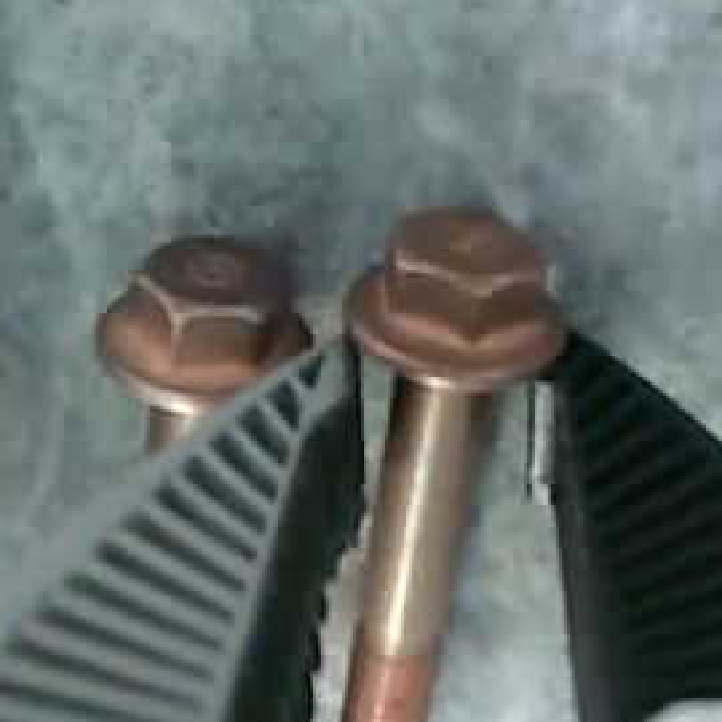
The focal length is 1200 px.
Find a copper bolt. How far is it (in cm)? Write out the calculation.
Pixel: (204, 319)
Edge pixels: (118, 376), (281, 264)
Size in pixels = √((281 - 118)² + (376 - 264)²) = 198 px
True size ≈ 2.0 cm
Distance = focal length × true size / size in pixels = 1200 × 2.0 / 198 = 12.1 cm
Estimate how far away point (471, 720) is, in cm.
15.0
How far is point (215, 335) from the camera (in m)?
0.12
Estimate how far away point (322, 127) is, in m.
0.12
